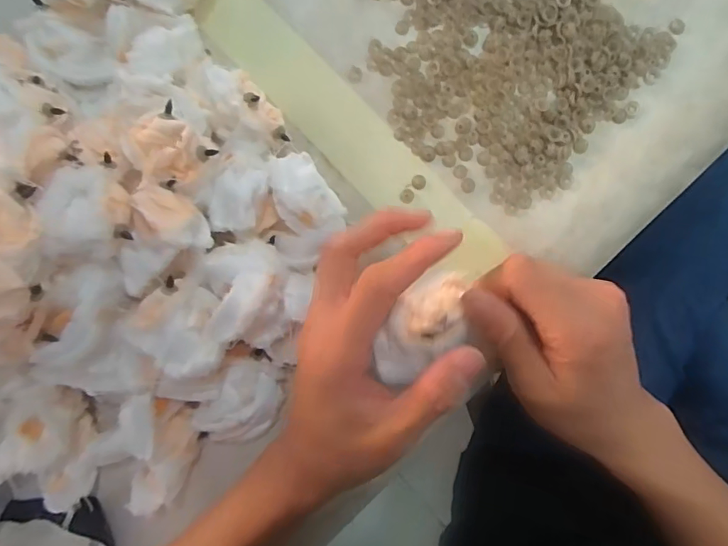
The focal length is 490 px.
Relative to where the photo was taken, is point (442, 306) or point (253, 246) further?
point (253, 246)

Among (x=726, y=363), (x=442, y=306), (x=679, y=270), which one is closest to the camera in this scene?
(x=442, y=306)

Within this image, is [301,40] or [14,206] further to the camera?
[301,40]

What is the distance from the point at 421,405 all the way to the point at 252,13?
0.902 feet

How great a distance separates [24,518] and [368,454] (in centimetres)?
28.5

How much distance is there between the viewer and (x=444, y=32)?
0.300 metres

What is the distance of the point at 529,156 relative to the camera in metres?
0.293

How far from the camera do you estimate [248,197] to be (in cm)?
29.6

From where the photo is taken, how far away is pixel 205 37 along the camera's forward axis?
1.113ft

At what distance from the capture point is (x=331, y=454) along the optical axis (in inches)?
10.03

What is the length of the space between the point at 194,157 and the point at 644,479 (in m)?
0.302

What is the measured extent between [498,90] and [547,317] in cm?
15.0

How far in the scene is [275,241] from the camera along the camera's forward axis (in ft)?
1.035

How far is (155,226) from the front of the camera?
0.909 ft

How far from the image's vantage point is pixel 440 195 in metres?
0.309

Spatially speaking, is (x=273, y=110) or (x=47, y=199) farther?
(x=273, y=110)

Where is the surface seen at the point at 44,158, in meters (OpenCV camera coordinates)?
(-0.166, -0.061, 0.277)

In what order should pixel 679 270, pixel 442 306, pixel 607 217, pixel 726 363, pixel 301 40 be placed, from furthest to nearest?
pixel 726 363, pixel 679 270, pixel 301 40, pixel 607 217, pixel 442 306

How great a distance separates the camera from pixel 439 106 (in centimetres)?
30.5

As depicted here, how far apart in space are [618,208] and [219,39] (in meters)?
0.286

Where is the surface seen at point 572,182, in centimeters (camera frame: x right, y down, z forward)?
(13.1, -5.6, 29.0)

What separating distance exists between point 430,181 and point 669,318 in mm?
237

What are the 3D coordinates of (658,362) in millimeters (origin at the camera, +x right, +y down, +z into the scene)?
(243, 73, 382)
